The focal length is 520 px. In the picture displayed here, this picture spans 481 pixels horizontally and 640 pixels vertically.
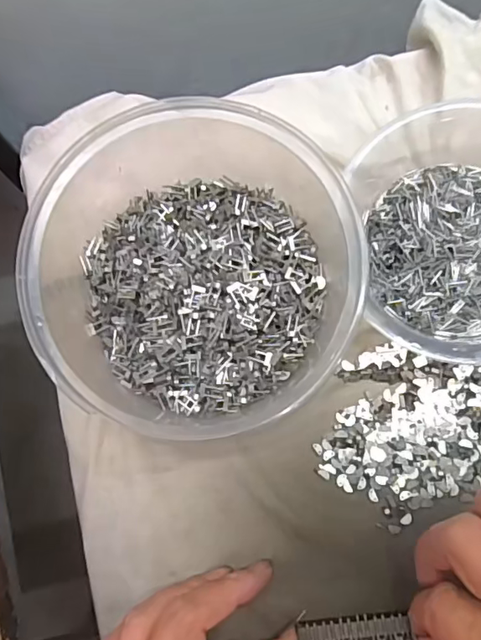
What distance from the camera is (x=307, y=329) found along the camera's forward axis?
229 millimetres

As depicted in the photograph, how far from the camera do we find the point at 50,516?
1.045 feet

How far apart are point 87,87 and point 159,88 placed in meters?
0.066

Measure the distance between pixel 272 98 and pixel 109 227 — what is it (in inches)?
5.14

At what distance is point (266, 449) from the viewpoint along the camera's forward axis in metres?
0.256

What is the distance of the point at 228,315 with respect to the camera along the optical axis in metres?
0.218

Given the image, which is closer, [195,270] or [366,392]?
[195,270]

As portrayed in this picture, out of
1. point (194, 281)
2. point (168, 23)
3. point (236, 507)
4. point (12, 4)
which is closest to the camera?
point (194, 281)

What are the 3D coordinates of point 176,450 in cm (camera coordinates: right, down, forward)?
(-3.3, 6.6, 26.0)

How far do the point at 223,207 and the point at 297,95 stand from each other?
0.103 metres

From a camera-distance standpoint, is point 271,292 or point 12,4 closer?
point 271,292

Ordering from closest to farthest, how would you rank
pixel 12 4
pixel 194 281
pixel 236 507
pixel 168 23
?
1. pixel 194 281
2. pixel 236 507
3. pixel 12 4
4. pixel 168 23

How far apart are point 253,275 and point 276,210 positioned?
0.041 metres

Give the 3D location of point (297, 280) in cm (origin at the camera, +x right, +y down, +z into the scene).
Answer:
(2.5, -1.8, 23.2)

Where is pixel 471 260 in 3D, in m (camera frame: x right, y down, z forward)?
(0.115, -0.030, 0.257)

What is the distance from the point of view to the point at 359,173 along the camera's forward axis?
28.7cm

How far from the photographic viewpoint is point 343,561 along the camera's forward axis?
0.249 m

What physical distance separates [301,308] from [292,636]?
0.150m

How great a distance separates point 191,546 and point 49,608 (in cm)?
11.4

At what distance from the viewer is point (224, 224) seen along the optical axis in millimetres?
241

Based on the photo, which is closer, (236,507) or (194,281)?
(194,281)

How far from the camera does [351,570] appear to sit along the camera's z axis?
24.8 cm

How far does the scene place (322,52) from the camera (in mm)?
491
